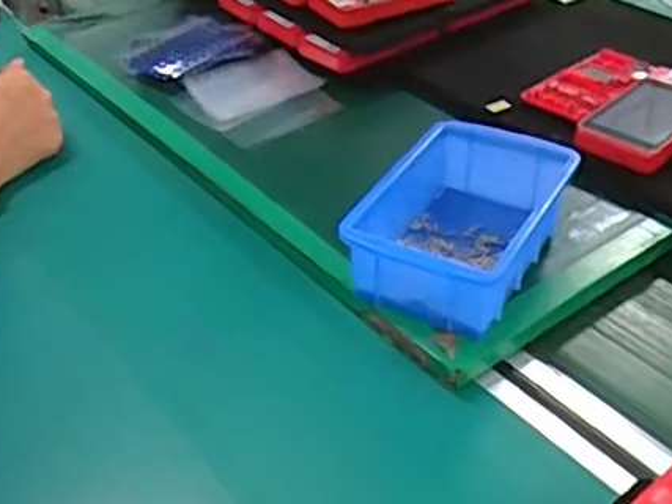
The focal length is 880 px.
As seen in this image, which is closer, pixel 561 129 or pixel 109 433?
pixel 561 129

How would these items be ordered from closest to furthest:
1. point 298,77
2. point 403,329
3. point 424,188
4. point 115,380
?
point 403,329 → point 424,188 → point 298,77 → point 115,380

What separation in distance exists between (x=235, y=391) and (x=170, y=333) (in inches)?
4.27

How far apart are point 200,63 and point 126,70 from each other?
7.3 cm

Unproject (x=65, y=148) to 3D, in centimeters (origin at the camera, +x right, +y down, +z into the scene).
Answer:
(-22.3, -8.5, 71.3)

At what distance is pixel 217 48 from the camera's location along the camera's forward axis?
2.546 ft

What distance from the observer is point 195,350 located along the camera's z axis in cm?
88.0

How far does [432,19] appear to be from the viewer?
78.4 cm

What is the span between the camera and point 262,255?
836 millimetres

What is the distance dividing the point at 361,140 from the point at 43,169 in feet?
0.86

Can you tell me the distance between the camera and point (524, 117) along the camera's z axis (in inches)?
27.36

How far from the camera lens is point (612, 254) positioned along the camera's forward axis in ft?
1.88

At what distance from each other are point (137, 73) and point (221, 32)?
0.09m

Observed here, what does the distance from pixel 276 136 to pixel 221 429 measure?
0.37 metres

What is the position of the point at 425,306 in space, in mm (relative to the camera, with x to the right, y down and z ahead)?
(52, 31, 511)

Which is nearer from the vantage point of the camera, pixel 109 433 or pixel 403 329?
pixel 403 329

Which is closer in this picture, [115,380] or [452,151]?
[452,151]

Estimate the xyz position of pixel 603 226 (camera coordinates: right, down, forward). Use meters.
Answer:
(0.180, -0.017, 0.598)

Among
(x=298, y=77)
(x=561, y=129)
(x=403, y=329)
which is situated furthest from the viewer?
(x=298, y=77)

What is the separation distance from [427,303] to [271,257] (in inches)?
13.85

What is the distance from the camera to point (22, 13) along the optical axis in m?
0.93

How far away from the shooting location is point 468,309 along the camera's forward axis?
1.620 feet

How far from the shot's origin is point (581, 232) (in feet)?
1.94
